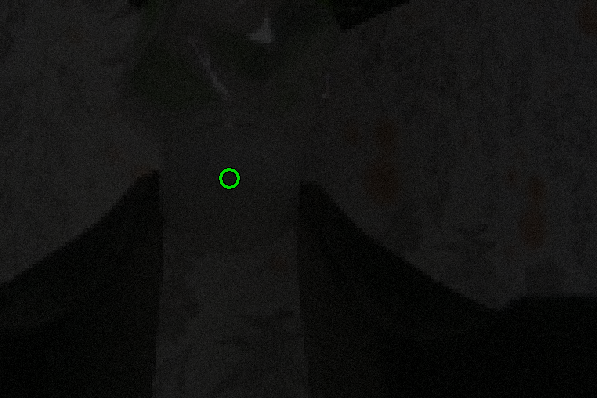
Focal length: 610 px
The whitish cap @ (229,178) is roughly 3.3cm across.
